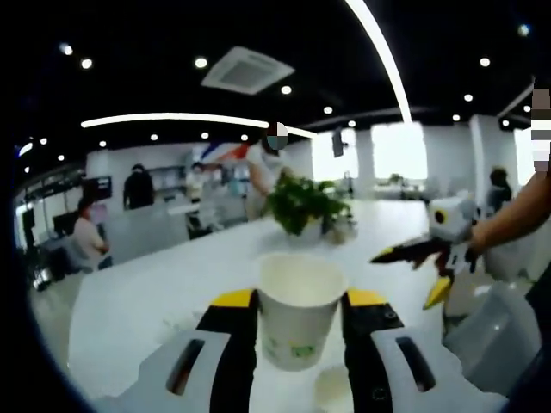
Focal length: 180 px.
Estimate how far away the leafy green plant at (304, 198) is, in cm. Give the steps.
Real span: about 29.2 cm
Endpoints: (273, 214), (333, 185)
Span in pixels = sqrt((333 - 273)^2 + (214 - 185)^2) = 67 px
Depth = focal length * real span / span in pixels = 180 * 29.2 / 67 = 78.4 cm
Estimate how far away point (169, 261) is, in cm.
68.1
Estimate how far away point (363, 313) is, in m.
0.074
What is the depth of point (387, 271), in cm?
50.1
